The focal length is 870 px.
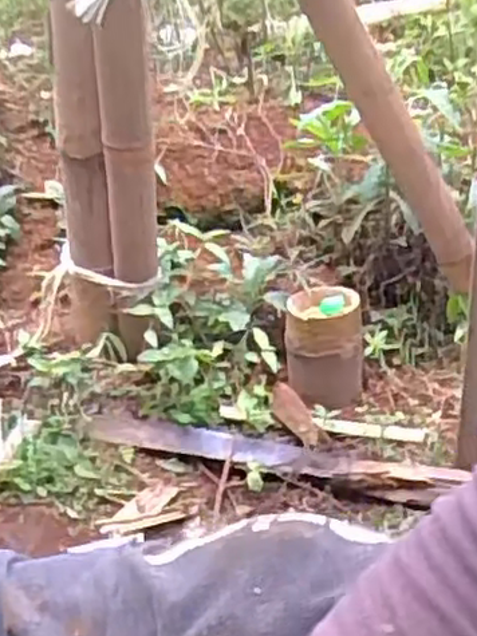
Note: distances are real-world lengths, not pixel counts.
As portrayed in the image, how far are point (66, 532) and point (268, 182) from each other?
566mm

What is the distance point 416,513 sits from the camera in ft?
2.862

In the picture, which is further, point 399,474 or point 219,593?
point 399,474

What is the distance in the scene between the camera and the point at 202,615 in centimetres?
53.2

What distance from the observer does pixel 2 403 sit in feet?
3.358

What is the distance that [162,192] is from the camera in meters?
1.234

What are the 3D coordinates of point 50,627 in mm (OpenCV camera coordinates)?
(-128, 214, 608)

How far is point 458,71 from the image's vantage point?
1.501 m

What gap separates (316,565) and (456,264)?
1.939 ft

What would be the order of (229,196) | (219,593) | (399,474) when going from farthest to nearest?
(229,196)
(399,474)
(219,593)

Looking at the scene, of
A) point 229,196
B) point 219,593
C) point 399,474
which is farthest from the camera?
point 229,196

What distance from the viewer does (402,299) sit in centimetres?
114.1

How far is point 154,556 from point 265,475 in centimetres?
31.7

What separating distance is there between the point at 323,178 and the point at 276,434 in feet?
1.300

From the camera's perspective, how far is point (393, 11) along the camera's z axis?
174.2 centimetres

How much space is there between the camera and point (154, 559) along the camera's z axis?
1.996 ft

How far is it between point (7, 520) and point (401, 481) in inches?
15.87

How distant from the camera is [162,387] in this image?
1032 mm

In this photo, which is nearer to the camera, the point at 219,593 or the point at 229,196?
the point at 219,593

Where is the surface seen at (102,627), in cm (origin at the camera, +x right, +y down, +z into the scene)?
(-9.0, 20.8, 58.8)

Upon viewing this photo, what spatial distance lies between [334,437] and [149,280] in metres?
0.293

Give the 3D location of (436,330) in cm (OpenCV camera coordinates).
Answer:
(24.8, 1.6, 107.2)

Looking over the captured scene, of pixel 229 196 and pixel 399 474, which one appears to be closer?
pixel 399 474
